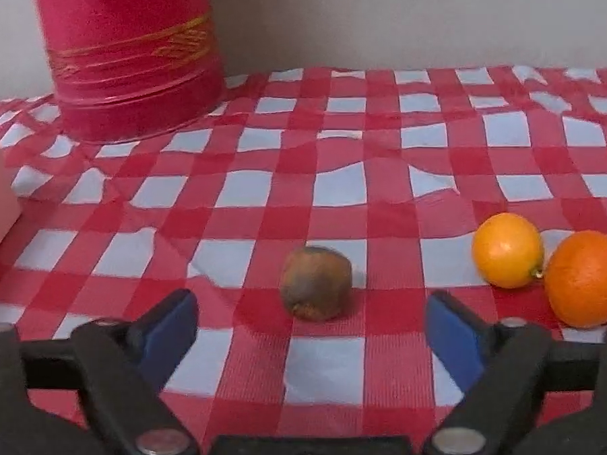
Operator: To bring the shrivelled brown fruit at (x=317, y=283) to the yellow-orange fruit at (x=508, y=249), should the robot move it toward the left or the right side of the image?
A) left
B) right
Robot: B)
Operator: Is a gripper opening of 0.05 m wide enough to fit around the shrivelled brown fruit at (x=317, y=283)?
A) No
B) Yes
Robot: B)
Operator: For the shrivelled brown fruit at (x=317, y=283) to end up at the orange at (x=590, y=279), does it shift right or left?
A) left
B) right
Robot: B)
